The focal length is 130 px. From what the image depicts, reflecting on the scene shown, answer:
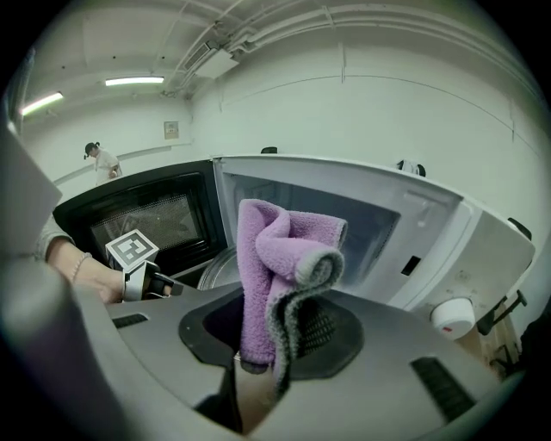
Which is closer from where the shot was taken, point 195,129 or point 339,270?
point 339,270

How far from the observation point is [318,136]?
1586 millimetres

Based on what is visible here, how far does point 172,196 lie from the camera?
20.8cm

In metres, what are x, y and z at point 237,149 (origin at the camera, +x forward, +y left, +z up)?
(2.534, 0.839, 1.489)

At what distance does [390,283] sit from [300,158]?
16.6 cm

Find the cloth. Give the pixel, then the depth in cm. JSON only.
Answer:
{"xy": [275, 259], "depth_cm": 6.9}

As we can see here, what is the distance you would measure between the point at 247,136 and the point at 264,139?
1.473ft

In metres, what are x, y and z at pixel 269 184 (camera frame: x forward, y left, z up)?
(0.401, 0.021, 0.108)

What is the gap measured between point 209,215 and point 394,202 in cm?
30.4

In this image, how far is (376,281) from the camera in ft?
0.39

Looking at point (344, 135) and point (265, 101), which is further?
point (265, 101)

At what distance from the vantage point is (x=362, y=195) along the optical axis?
4.01 inches

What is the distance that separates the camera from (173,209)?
0.22m

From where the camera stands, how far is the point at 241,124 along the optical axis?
2.24m

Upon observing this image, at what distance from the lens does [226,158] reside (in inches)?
8.33

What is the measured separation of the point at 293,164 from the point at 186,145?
4.85 meters

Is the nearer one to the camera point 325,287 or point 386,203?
point 325,287

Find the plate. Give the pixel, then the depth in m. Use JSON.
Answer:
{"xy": [219, 268], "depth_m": 0.252}

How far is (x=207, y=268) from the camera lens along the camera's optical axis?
0.809ft
